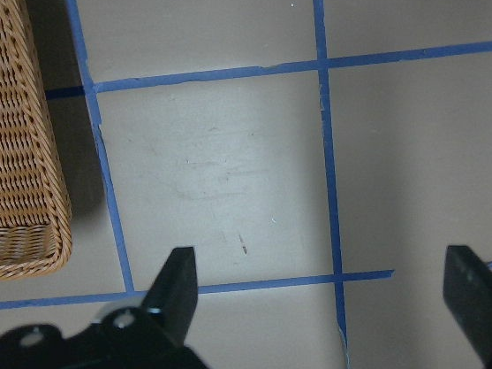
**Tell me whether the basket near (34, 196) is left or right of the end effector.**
Left.

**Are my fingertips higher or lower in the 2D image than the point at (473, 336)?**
Higher.

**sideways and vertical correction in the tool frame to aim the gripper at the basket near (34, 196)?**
Left 28.2 cm, down 5.9 cm.

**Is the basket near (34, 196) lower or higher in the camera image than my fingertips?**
Higher.

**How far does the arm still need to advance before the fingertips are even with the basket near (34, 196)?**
Approx. 25.5 cm.

